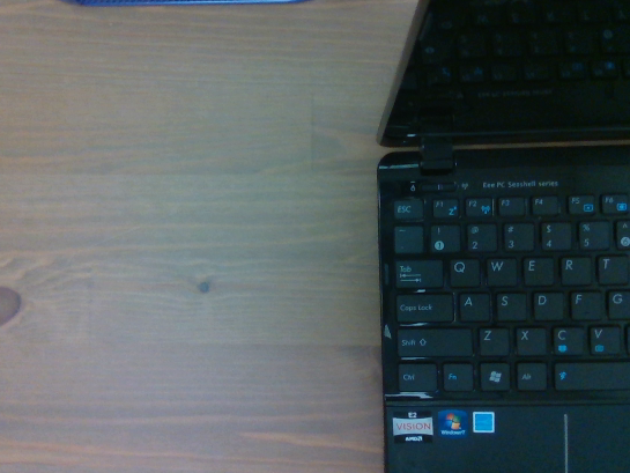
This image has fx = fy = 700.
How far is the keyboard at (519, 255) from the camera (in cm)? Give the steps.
Real size ~ 11.5 cm
Opposite edges: (517, 150), (523, 397)
Apparent size = sqrt((523 - 517)**2 + (397 - 150)**2) = 247 px
Distance from the camera = focal length * real size / apparent size = 700 * 11.5 / 247 = 32.6 cm
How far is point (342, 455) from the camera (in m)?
0.358
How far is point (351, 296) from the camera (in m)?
0.369
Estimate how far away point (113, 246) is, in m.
0.378
